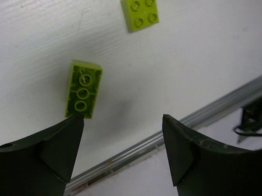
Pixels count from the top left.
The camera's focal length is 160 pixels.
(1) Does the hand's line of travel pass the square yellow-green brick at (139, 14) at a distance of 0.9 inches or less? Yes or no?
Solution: No.
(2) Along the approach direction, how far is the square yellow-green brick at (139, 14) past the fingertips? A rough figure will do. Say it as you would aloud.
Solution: Four inches.
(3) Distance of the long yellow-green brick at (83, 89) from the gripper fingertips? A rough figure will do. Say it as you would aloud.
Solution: Two inches.
